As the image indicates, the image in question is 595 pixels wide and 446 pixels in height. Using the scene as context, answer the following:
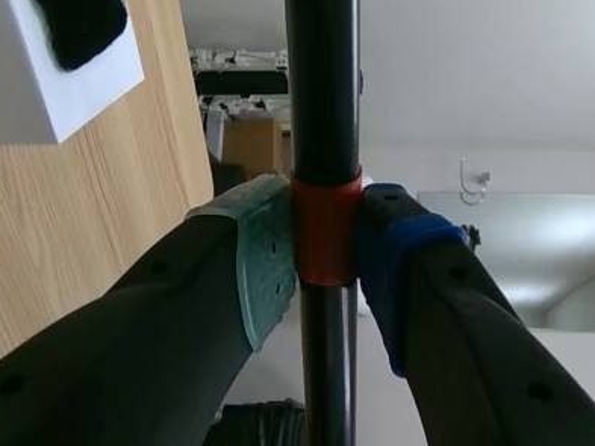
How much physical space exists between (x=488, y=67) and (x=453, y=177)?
0.722 metres

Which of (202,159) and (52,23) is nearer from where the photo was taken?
(52,23)

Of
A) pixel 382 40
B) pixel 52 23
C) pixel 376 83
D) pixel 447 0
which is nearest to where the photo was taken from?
pixel 52 23

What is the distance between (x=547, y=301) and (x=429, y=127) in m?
0.934

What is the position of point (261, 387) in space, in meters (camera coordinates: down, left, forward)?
(0.688, 0.143, 2.568)

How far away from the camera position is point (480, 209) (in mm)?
2649

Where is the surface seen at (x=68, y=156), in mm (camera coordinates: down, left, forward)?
(-52, 174, 480)

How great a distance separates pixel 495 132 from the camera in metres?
2.546

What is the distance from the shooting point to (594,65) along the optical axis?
1.976m

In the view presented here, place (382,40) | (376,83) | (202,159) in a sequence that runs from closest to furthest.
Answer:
1. (202,159)
2. (382,40)
3. (376,83)

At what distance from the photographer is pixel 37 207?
448mm

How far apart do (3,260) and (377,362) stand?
2258mm

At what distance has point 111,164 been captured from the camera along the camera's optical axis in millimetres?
539

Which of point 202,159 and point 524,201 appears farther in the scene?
point 524,201

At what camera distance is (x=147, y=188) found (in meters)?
0.607

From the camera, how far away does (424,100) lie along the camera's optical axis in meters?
2.355

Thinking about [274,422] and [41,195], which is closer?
[41,195]

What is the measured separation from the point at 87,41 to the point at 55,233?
18.0 centimetres

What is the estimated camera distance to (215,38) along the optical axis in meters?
2.068

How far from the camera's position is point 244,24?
1.968m

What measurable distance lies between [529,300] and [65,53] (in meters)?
2.530

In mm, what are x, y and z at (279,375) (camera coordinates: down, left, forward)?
(639, 68, 2564)

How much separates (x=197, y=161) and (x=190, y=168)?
22 mm
